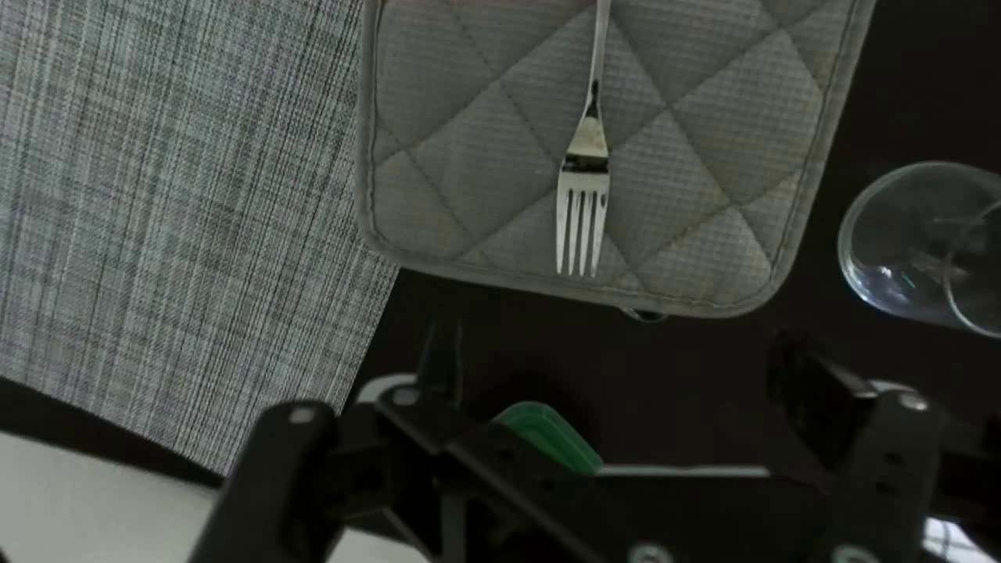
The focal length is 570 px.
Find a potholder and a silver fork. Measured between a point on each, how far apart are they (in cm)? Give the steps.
Potholder: at (728, 69), depth: about 24.0 cm
Silver fork: at (585, 178), depth: about 25.5 cm
Difference in the image plane: about 7.2 cm
Depth difference = 25.5 - 24.0 = 1.5 cm
Distance = sqrt(difference in the image plane^2 + depth difference^2) = sqrt(7.2^2 + 1.5^2) = 7.4 cm
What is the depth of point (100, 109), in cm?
37.3
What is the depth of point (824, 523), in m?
0.07
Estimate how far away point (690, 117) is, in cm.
24.7
